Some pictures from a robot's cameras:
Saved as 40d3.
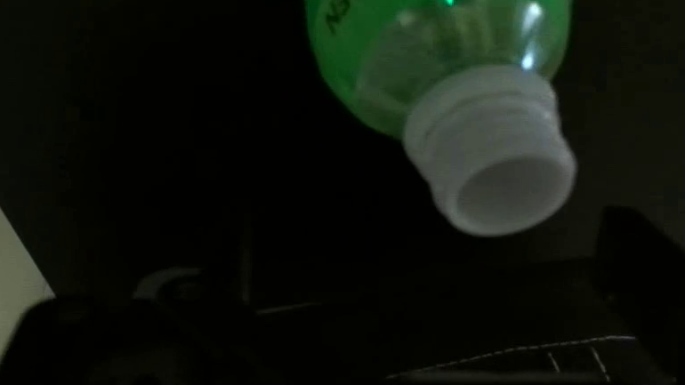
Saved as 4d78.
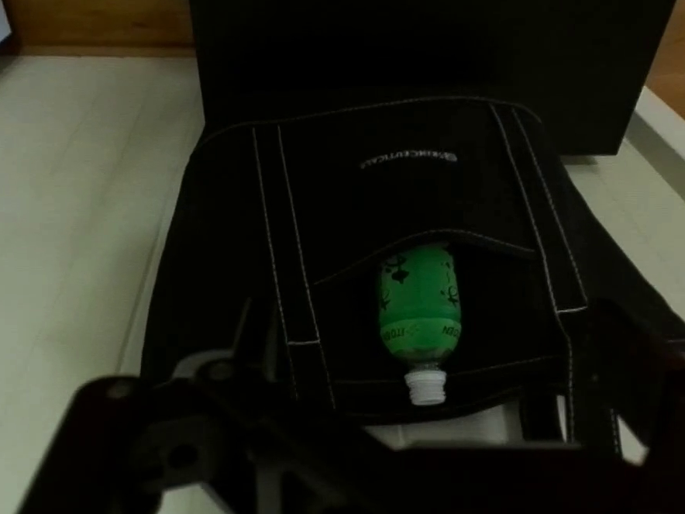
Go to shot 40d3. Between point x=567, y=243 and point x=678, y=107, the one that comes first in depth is point x=678, y=107.
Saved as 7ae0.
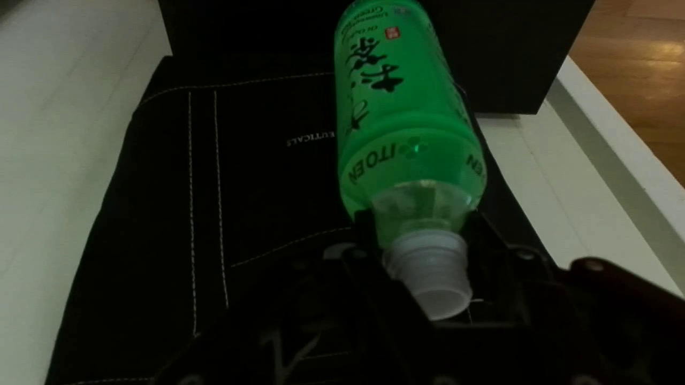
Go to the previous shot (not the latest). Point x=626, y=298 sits 0.48 m from the camera.
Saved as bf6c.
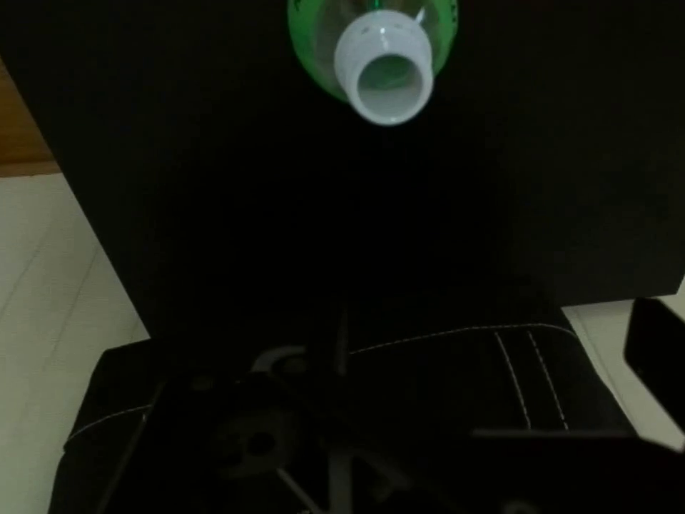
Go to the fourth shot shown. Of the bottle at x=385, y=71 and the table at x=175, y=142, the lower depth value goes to the bottle.
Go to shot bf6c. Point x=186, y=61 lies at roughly 0.35 m from the camera.
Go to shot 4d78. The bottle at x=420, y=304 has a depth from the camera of 0.43 m.
